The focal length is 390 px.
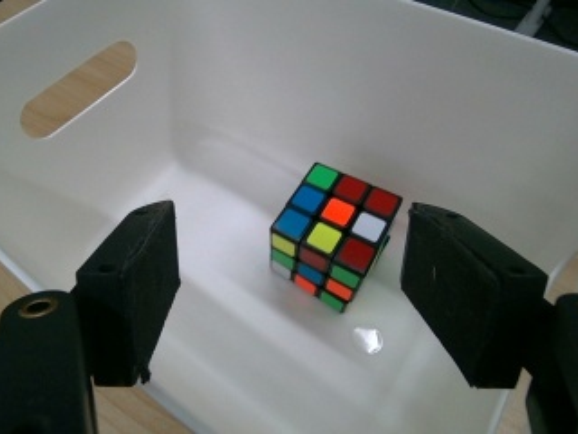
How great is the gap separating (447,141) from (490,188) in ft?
0.112

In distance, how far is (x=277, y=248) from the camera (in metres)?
0.231

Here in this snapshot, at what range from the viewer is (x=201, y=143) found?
31.4cm

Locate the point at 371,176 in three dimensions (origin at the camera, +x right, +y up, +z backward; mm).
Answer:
(54, 27, -264)

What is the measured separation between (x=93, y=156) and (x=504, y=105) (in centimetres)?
23.5

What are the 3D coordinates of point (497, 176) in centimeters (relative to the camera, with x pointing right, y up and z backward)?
(10.7, 2.1, -21.0)

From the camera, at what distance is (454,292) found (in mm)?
85

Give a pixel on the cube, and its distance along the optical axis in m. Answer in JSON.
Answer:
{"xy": [335, 237], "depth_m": 0.213}

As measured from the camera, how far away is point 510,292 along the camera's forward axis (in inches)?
2.85

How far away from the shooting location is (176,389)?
22.5cm

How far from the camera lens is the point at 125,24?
0.731 feet

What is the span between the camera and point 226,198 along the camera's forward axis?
29.8cm

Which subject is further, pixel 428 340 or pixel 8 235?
pixel 428 340

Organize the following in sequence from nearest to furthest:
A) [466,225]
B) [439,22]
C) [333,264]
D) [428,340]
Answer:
1. [466,225]
2. [439,22]
3. [333,264]
4. [428,340]

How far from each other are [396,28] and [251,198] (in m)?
0.154

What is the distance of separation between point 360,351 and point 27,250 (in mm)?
201

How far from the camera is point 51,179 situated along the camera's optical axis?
22.7 cm

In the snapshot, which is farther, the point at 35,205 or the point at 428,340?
the point at 428,340
